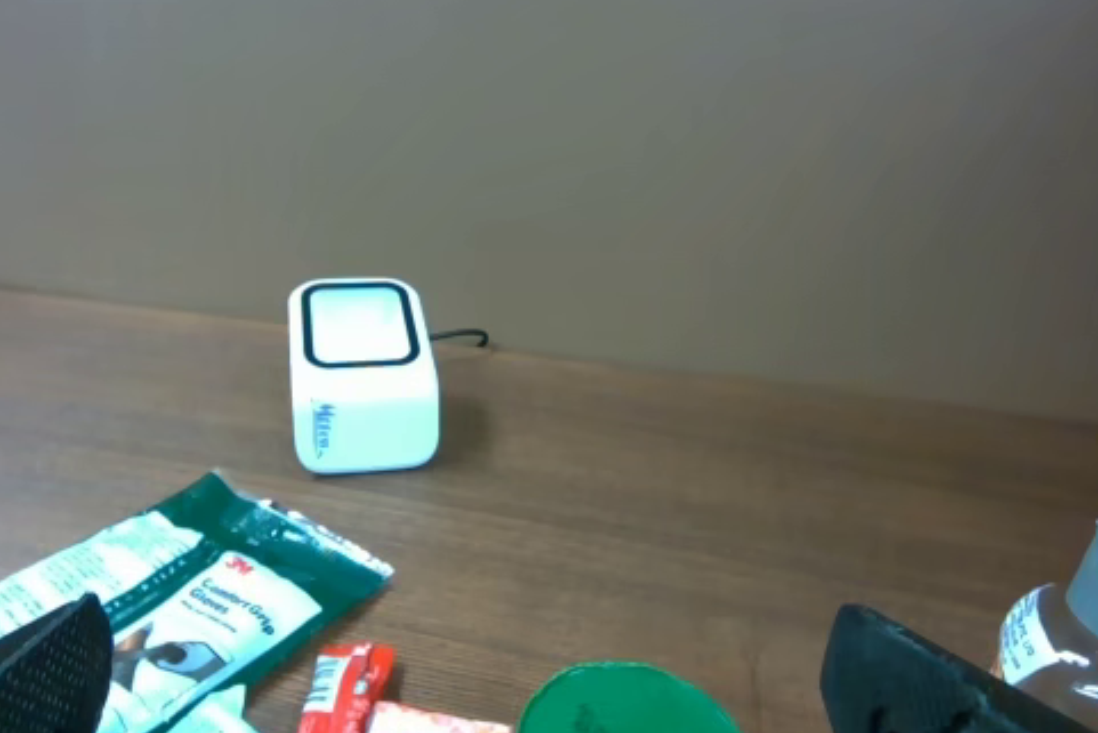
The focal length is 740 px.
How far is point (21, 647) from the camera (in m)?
0.08
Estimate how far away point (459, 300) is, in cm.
63.7
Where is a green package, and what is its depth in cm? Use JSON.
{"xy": [218, 576], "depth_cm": 35.4}
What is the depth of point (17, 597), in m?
0.33
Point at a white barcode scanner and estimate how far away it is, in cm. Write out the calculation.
Location: (366, 382)
Endpoints: (290, 378), (433, 370)
Size in pixels = sqrt((433 - 290)**2 + (378 - 370)**2) = 143 px
Real size ~ 8.7 cm
Depth = focal length * real size / size in pixels = 740 * 8.7 / 143 = 45.0 cm
